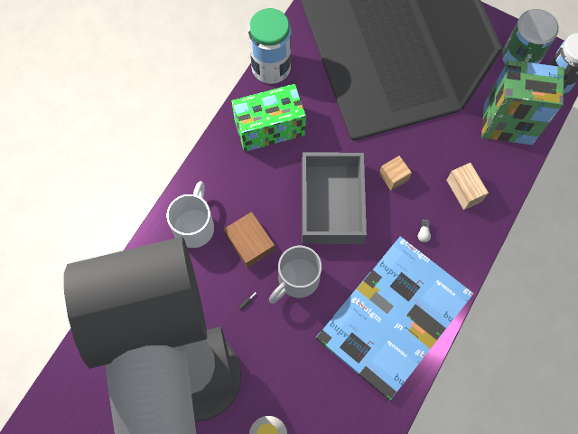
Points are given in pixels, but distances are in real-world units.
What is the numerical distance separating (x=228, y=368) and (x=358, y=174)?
0.439 metres

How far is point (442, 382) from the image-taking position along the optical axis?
214.2 centimetres

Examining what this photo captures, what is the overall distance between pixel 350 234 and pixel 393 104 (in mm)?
287

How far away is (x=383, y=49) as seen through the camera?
1409 mm

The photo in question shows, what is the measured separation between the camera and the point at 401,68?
1.395 m

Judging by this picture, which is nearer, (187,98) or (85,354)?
(85,354)

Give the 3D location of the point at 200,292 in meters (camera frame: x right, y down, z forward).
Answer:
(-0.153, 0.131, 1.265)

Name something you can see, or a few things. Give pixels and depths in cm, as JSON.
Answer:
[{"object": "book", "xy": [394, 317], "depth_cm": 123.5}, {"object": "box", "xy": [523, 102], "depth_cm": 121.9}]

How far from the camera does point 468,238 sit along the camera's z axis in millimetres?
1298

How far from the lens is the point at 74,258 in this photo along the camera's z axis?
2262mm

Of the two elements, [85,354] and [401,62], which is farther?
[401,62]

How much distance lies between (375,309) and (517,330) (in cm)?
111.3

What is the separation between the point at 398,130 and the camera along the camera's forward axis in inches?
53.80

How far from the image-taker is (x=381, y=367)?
1208 mm

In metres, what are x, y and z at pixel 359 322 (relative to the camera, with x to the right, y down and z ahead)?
(0.120, 0.178, 1.232)

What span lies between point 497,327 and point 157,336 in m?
1.686

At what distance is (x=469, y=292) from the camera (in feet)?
4.099

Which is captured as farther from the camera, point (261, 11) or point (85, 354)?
point (261, 11)
